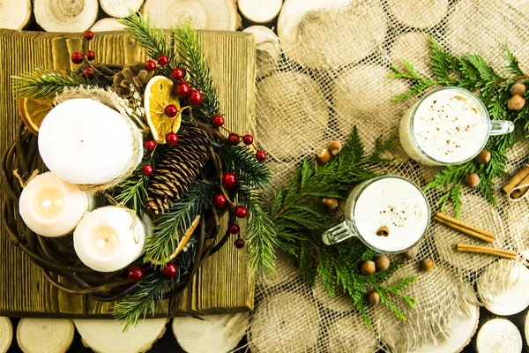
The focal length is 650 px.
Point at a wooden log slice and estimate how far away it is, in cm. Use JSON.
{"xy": [290, 115], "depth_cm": 80.8}
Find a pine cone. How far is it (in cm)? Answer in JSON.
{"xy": [178, 169], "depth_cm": 60.9}
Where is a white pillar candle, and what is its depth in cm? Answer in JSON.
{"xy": [87, 142], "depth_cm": 56.5}
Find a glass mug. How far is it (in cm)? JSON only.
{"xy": [448, 127], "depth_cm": 78.8}
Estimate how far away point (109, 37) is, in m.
0.76
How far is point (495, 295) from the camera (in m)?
0.81
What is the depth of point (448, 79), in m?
0.81
